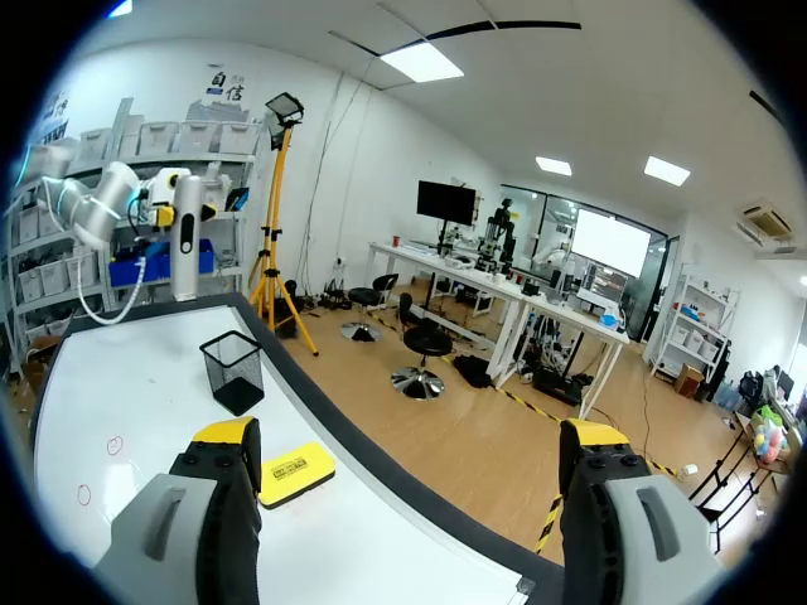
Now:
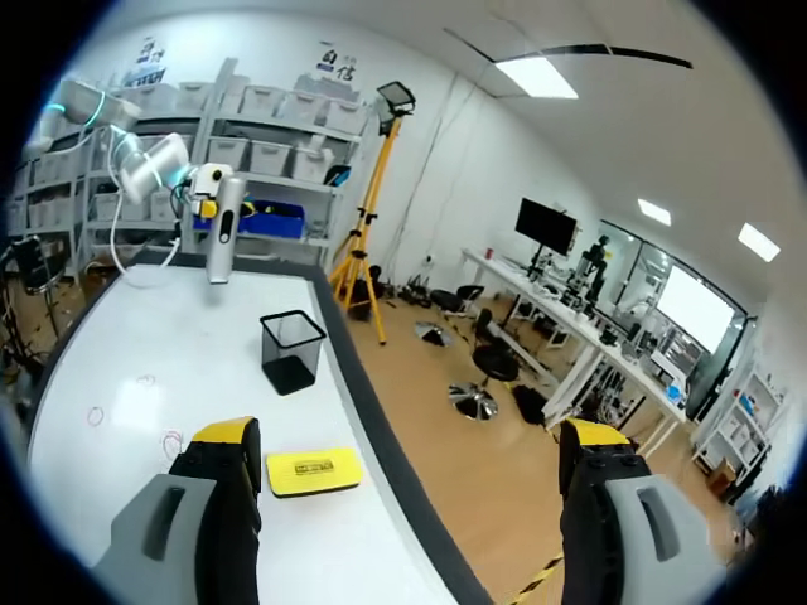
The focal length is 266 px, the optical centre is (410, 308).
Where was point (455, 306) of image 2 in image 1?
[375, 300]
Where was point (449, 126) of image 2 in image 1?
[337, 127]
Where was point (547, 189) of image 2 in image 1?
[442, 167]
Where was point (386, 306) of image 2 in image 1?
[309, 318]
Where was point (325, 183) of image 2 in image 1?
[227, 209]
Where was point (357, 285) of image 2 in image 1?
[277, 304]
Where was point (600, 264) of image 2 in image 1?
[508, 225]
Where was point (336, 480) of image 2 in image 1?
[313, 474]
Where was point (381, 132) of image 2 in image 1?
[273, 147]
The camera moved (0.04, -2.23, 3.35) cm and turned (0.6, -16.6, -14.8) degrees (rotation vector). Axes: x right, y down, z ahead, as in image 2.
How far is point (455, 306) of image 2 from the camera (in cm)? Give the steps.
Same point in image 1: (375, 300)
Lens distortion: small
With the camera's turn undone = (375, 300) rotated by (-0.6, 16.6, 14.8) degrees = (455, 304)
Parallax in y = 304 - 306 = -2 px, too small to triangulate
Depth by eye ≈ 203.7 cm
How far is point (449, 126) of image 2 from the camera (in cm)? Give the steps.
Same point in image 1: (337, 127)
Lens distortion: too large to triangulate
Depth by eye ≈ 234.2 cm
